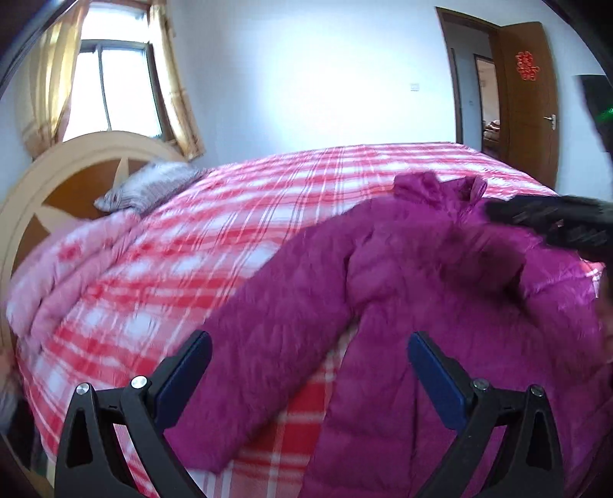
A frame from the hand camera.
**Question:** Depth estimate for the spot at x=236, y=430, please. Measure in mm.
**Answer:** 157 millimeters

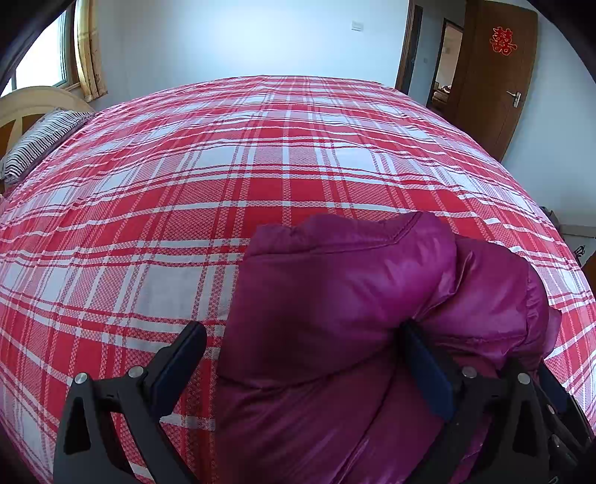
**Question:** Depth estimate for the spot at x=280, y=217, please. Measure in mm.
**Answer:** 183 millimeters

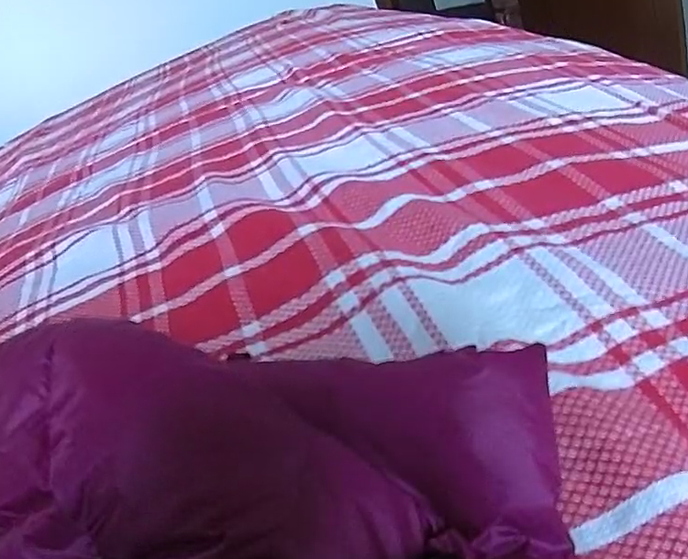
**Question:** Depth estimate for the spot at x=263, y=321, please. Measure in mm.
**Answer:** 217 millimeters

